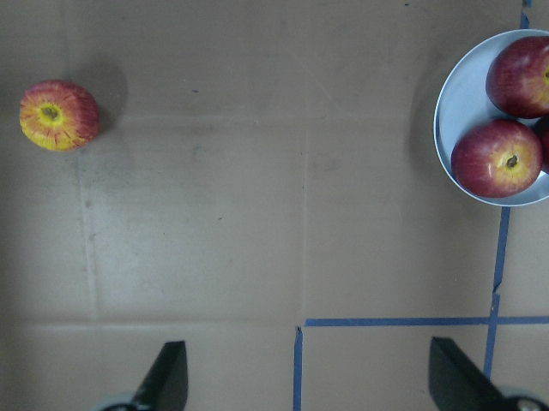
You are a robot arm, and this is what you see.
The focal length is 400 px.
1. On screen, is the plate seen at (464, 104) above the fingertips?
yes
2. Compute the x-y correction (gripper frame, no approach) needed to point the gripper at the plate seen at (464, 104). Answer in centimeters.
right by 18.9 cm, up by 13.9 cm
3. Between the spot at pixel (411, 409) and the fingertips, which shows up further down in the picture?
the spot at pixel (411, 409)
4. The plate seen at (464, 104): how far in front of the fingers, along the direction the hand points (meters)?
around 0.287 m
